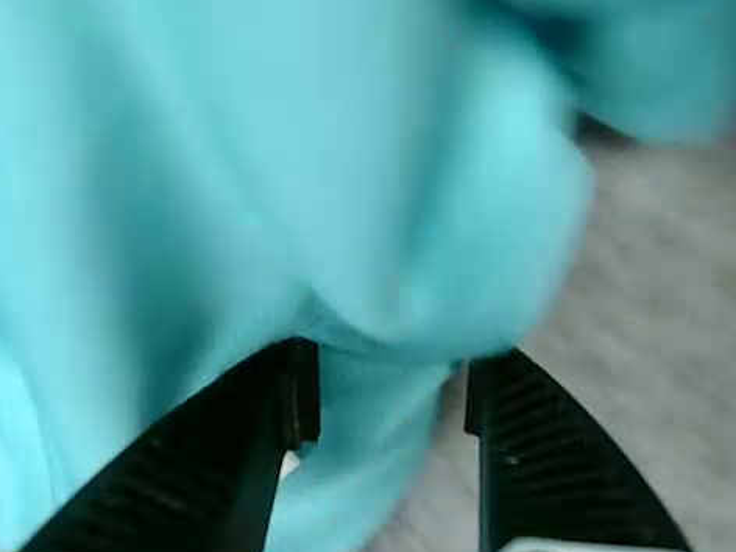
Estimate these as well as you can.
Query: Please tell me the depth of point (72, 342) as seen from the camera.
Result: Around 12.9 centimetres.
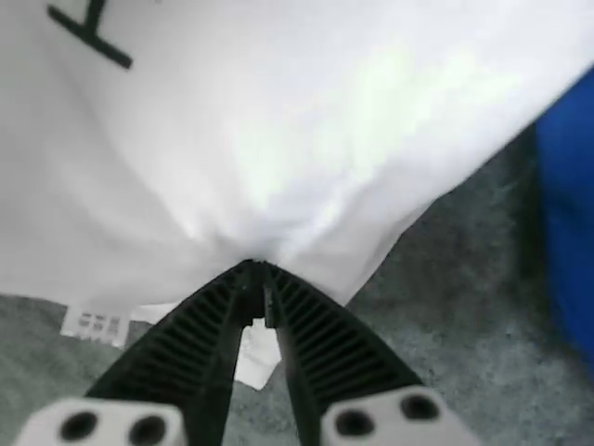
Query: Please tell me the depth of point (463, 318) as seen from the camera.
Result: Around 12.1 centimetres.
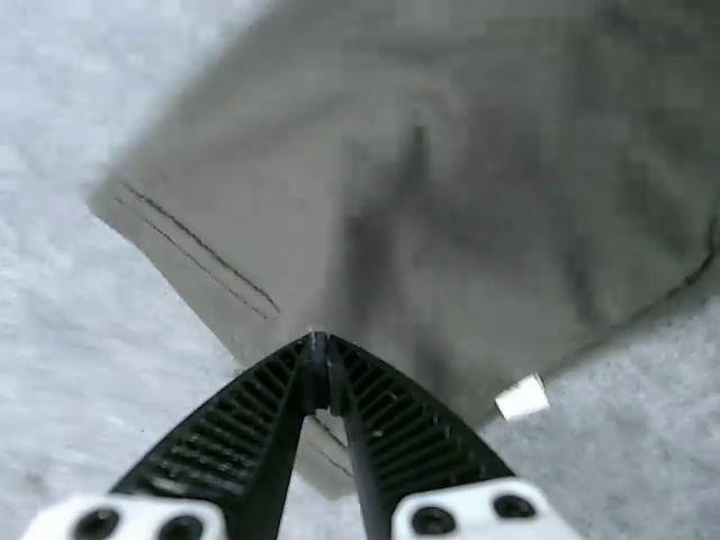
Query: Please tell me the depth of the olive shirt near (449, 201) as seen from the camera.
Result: Around 16.1 centimetres.
